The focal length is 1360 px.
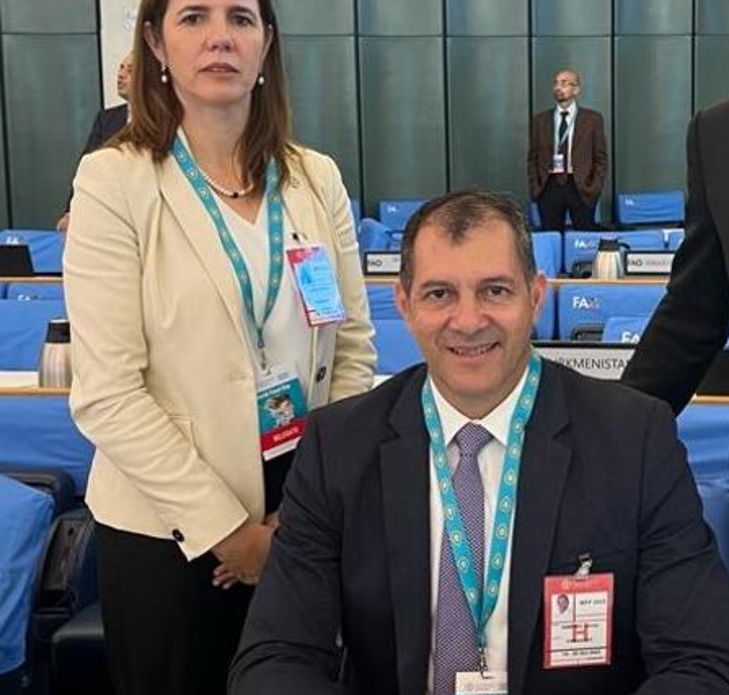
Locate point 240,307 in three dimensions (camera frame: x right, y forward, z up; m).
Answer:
(-0.20, 2.27, 0.07)

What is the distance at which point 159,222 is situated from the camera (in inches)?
89.5

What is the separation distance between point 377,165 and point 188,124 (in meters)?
9.95

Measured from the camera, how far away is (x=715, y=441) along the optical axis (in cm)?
325

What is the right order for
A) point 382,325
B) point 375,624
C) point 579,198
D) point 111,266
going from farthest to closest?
point 579,198, point 382,325, point 111,266, point 375,624

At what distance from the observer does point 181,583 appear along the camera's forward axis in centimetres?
228

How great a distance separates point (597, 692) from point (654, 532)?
0.23 metres

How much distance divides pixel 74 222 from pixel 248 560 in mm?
628

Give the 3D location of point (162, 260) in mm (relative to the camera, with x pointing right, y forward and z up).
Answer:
(-330, 2272, 142)

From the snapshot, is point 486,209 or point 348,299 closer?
point 486,209

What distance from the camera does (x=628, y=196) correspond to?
480 inches

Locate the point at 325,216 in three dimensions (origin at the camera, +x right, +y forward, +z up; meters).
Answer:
(-0.07, 2.45, 0.23)

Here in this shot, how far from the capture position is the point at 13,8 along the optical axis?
1174 cm

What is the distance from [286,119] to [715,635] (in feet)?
3.92

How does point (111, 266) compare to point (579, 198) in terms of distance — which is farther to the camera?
point (579, 198)

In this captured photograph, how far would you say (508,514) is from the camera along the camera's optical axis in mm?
1787

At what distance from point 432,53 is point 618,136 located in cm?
184

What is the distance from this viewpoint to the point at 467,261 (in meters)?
1.86

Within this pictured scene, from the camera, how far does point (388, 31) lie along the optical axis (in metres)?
12.0

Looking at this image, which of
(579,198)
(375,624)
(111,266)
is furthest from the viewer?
(579,198)

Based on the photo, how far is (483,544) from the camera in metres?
1.78

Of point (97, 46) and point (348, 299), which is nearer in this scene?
point (348, 299)

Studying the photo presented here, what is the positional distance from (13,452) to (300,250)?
1615 mm
